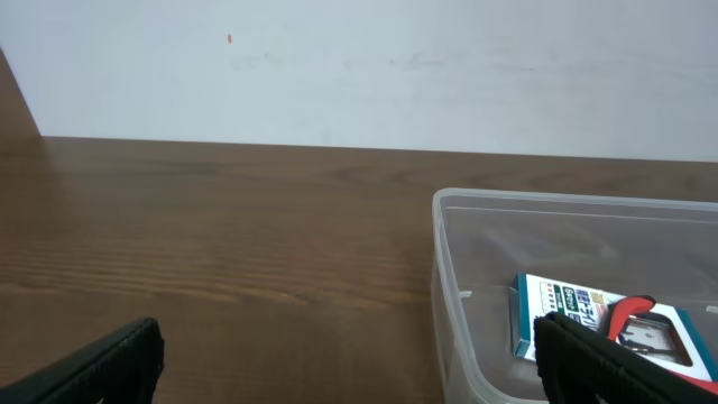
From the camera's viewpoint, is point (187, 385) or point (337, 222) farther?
point (337, 222)

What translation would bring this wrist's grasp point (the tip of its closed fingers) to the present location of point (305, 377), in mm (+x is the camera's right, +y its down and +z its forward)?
(-40, 93, 169)

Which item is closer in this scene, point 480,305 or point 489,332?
point 489,332

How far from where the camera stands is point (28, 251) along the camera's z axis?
1.207 ft

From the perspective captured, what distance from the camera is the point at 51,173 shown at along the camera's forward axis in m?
0.511

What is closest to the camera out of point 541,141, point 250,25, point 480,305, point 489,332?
point 489,332

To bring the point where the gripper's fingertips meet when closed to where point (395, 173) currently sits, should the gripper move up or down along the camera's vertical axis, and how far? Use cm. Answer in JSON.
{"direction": "up", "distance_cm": 7.8}

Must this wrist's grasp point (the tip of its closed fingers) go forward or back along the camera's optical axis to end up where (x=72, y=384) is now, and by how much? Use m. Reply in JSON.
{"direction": "back", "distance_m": 0.036}

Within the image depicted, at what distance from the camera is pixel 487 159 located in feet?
1.951

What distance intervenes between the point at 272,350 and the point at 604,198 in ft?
0.968

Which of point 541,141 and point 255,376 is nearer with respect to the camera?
point 255,376

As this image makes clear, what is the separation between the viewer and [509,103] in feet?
1.853

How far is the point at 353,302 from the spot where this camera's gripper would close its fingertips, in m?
0.238

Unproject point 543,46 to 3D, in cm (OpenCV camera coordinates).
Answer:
(26.0, -22.4, 51.9)

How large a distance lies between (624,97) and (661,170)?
140 millimetres

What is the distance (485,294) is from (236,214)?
29.2cm

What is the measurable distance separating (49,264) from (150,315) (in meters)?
0.141

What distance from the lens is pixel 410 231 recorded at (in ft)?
1.386

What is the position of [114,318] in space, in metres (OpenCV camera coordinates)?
(-0.206, 0.096, 0.301)

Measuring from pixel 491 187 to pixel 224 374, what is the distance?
40.4 centimetres

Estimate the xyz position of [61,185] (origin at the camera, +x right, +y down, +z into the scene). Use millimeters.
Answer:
(-402, -23, 482)

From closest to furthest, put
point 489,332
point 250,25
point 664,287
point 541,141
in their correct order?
point 489,332 < point 664,287 < point 250,25 < point 541,141

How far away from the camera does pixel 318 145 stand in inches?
24.07

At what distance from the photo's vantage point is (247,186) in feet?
1.628

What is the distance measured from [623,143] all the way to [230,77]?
0.640 metres

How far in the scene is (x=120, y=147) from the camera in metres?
0.592

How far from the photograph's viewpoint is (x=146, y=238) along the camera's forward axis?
0.393 meters
